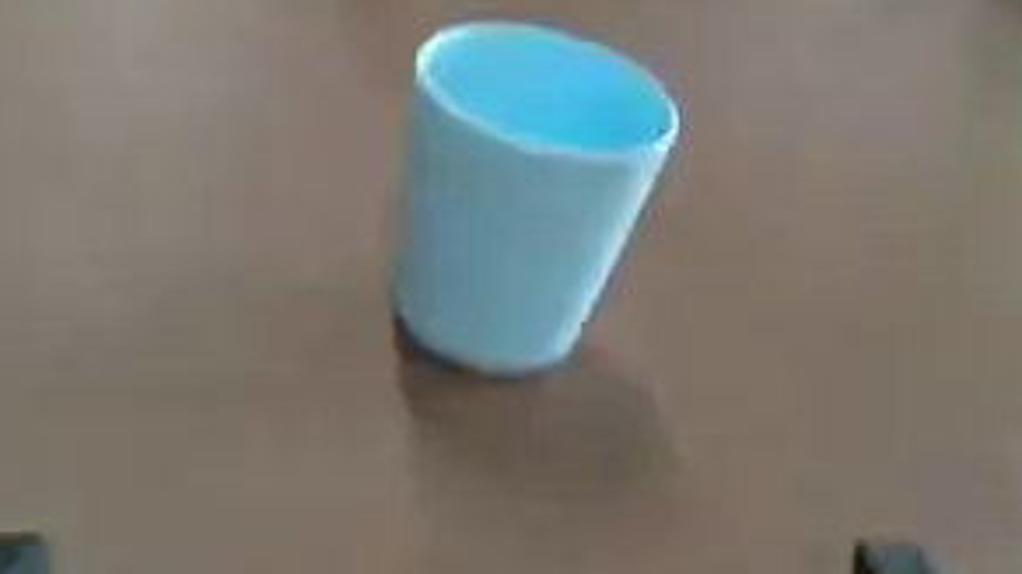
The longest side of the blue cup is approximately 10.5 centimeters.
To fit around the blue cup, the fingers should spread 6.3 centimeters.
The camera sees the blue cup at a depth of 37.2 centimeters.
